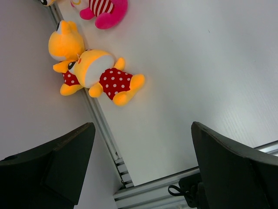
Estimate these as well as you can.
| the aluminium rail at x=104, y=126 axial distance ahead of gripper | 204mm. |
| the aluminium rail at x=104, y=126 left-right offset from the jaws | 115mm left. |
